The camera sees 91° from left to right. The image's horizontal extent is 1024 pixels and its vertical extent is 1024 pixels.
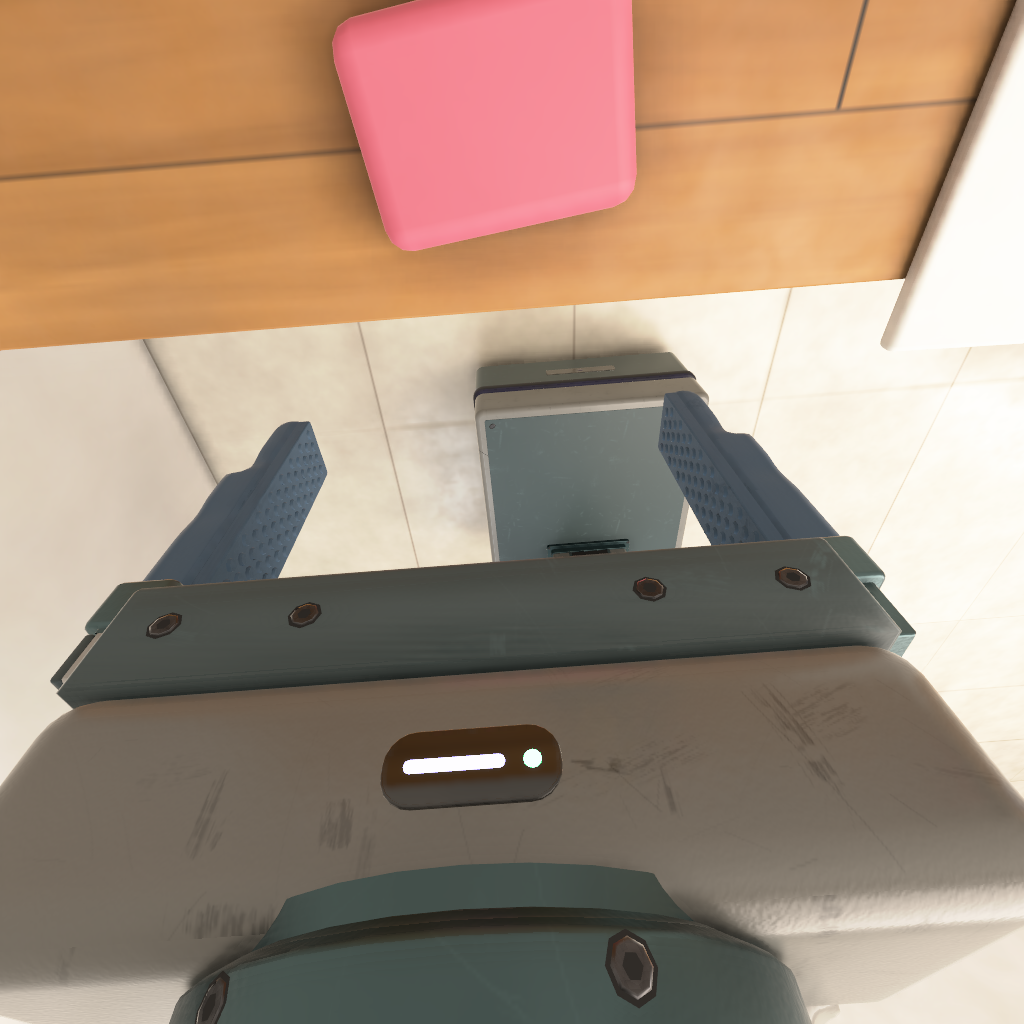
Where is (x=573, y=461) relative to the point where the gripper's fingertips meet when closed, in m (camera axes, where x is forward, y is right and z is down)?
(0.805, 0.127, -0.073)

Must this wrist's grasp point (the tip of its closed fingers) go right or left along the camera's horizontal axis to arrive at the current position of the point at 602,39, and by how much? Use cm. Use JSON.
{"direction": "right", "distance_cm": 4.5}

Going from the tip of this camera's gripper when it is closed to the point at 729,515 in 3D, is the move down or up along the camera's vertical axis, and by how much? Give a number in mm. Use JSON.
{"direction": "down", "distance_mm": 26}

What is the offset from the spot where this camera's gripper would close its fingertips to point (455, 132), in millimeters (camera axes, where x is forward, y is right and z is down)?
(63, -18, -146)

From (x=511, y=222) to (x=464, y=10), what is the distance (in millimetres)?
78

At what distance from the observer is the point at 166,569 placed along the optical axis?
0.102m

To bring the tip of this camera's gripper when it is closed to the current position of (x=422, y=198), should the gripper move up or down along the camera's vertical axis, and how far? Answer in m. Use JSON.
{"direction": "up", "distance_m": 0.126}

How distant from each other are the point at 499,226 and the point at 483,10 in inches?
3.05

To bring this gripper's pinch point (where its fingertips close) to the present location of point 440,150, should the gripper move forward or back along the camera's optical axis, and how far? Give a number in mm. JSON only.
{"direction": "forward", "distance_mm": 67}

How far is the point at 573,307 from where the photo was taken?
1.033 m

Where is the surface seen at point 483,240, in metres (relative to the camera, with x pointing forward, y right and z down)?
(0.296, -0.017, -0.162)

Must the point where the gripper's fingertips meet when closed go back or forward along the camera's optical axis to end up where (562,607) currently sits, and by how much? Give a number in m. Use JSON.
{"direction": "back", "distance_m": 0.091}

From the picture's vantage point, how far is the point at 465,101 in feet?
0.716

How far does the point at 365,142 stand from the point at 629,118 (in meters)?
0.121

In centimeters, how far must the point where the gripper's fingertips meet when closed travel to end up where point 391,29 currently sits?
18.3

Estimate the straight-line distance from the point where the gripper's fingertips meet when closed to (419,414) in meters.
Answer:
1.044

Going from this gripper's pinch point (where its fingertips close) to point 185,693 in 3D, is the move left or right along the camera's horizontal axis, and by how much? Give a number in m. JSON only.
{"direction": "left", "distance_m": 0.036}

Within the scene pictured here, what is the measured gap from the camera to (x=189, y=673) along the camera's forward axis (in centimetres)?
6.6

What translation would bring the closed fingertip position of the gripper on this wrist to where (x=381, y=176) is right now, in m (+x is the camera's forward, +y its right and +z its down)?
(0.072, -0.054, -0.133)

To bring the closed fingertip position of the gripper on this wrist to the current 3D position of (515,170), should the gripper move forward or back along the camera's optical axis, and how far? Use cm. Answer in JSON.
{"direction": "forward", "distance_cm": 7.2}
